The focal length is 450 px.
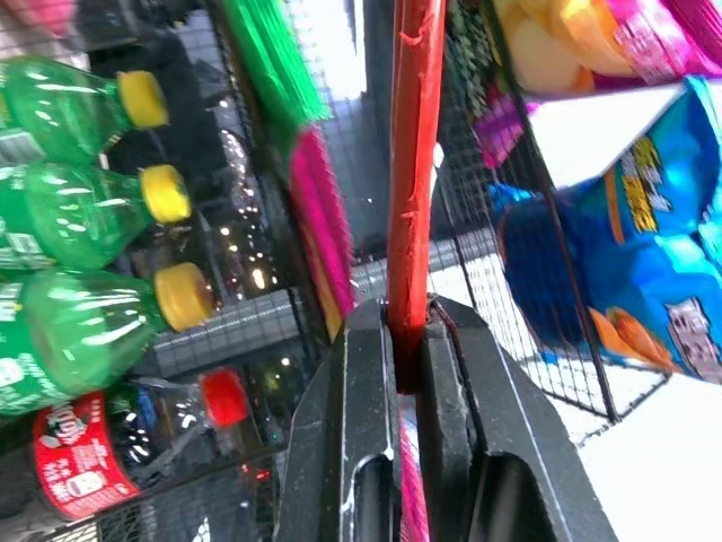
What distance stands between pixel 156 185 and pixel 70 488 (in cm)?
16.4

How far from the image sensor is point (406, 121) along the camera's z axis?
2.72 inches

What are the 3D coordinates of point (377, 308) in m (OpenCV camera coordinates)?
(0.004, 0.007, 0.084)

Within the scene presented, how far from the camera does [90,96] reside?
0.26 metres

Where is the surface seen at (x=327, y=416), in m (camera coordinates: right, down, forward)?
(-0.004, 0.022, 0.066)

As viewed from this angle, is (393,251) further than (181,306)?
No

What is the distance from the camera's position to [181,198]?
254 mm

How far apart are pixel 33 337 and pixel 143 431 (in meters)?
0.08

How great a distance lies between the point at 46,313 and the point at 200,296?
0.07m

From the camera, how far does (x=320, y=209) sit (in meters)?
0.14

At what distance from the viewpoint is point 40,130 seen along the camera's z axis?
244 mm

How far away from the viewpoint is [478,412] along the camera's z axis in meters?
0.06

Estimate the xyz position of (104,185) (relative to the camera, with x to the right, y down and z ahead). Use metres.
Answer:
(-0.138, -0.046, 0.239)

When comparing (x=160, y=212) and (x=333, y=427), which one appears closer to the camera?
(x=333, y=427)

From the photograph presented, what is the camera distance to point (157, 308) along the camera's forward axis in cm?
22.9

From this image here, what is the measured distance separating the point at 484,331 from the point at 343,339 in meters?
0.03

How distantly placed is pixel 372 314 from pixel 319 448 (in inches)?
1.10

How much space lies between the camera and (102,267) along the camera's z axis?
0.24 meters

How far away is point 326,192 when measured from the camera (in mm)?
140

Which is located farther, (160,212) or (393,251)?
(160,212)
